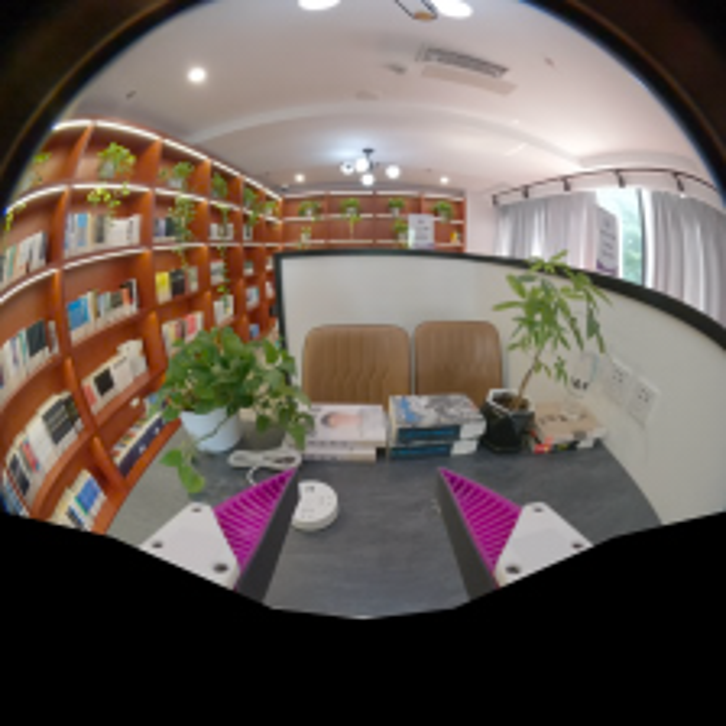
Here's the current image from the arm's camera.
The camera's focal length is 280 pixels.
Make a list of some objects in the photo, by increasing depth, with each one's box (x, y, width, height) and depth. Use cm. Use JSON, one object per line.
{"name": "white round device", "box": [292, 480, 45, 52], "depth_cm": 43.4}
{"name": "green potted plant", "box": [159, 327, 152, 166], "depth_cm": 47.1}
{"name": "green potted plant", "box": [483, 250, 126, 201], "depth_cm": 52.9}
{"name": "book", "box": [386, 438, 94, 22], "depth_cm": 59.3}
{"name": "book", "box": [389, 392, 97, 52], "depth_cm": 59.5}
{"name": "book", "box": [532, 402, 74, 42], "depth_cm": 59.8}
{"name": "book", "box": [305, 405, 84, 46], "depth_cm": 63.2}
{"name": "brown leather chair", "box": [301, 324, 111, 84], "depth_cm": 108.4}
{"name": "brown leather chair", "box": [415, 321, 87, 84], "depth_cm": 117.4}
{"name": "green potted plant", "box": [159, 162, 35, 29], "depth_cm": 144.9}
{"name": "green potted plant", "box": [211, 172, 16, 26], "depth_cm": 214.9}
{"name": "green potted plant", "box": [431, 201, 23, 19], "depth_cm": 423.7}

